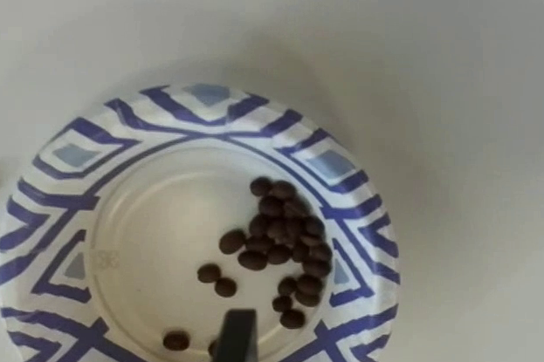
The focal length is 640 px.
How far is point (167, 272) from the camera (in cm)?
27.9
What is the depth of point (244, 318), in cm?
14.9
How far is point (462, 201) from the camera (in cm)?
28.1
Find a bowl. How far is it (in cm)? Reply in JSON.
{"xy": [145, 226], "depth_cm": 27.1}
